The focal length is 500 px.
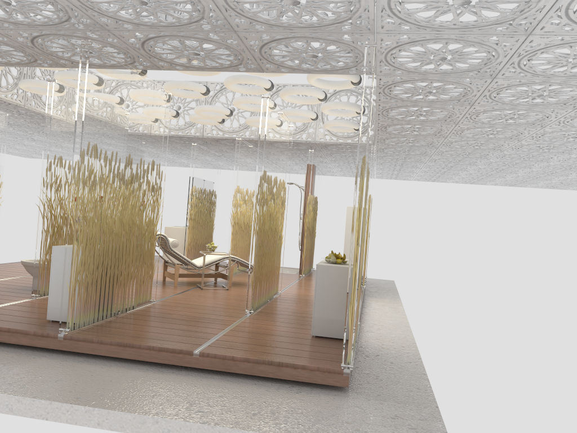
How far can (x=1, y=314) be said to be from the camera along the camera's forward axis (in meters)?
4.95

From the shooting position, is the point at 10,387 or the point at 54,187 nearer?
the point at 10,387

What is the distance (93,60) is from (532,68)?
4139 mm

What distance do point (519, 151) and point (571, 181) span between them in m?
5.57

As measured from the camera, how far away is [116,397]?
347 cm

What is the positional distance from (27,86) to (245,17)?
5.62m

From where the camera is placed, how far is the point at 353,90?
34.0ft

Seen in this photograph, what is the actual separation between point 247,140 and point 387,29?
692 cm

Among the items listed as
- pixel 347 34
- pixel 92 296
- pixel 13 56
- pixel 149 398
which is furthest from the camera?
pixel 13 56

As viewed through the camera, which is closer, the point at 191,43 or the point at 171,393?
the point at 171,393

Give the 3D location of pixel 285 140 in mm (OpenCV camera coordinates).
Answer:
(-36, -1094, 7159)

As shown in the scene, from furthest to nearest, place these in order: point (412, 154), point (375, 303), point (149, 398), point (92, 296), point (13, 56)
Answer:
1. point (412, 154)
2. point (375, 303)
3. point (13, 56)
4. point (92, 296)
5. point (149, 398)

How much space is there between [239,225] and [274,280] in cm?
286

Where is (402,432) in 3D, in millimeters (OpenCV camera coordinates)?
(740, 1397, 3240)

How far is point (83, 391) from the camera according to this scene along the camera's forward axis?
11.6 ft

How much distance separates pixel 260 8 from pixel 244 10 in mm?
126

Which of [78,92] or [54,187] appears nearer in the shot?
[78,92]

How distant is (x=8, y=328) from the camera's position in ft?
14.7

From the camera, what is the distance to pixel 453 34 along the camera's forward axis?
416 centimetres

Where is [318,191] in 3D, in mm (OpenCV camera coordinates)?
(680, -576, 11488)

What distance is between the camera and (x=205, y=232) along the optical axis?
11.6m

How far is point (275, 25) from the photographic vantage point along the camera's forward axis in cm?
425

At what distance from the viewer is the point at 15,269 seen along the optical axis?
8.23m
